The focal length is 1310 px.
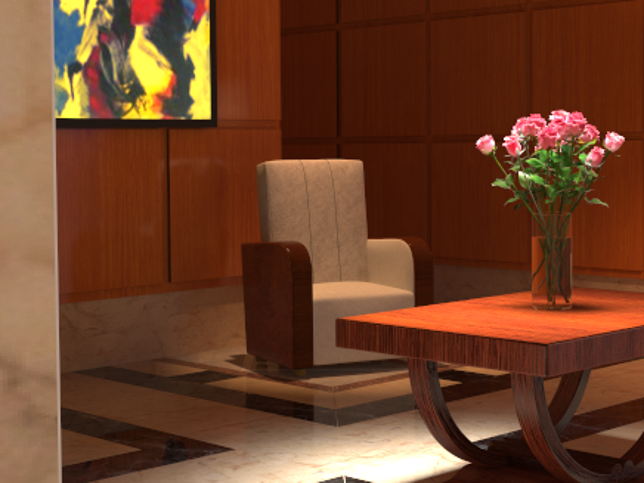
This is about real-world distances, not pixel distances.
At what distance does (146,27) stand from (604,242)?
3177mm

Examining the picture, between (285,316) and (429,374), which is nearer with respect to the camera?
(429,374)

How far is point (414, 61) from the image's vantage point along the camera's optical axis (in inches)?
344

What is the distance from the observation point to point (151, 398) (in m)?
5.40

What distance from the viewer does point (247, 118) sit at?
670 centimetres

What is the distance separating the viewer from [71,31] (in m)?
5.82

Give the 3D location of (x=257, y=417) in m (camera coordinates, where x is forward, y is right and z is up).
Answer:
(5.02, -0.25, -0.67)

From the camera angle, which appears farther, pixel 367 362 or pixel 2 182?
pixel 367 362

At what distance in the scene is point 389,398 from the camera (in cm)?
540

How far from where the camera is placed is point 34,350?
0.28m

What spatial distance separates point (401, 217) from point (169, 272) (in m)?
2.81

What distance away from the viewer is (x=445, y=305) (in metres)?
4.10

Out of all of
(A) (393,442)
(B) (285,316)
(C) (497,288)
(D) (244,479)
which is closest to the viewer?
(D) (244,479)

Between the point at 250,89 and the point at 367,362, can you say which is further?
the point at 250,89

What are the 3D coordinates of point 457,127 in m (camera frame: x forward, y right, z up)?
(8.53, 0.87, 0.74)

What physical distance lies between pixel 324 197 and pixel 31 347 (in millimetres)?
6054

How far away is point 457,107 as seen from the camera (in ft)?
27.9

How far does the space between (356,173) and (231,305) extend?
0.96m

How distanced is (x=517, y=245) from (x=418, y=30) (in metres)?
1.60

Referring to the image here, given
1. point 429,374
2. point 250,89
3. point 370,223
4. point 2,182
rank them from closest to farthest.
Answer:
point 2,182, point 429,374, point 250,89, point 370,223

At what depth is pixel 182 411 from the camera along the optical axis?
16.8 ft

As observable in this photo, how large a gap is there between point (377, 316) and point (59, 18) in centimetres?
265

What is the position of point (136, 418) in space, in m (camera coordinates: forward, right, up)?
(4.99, -0.71, -0.68)
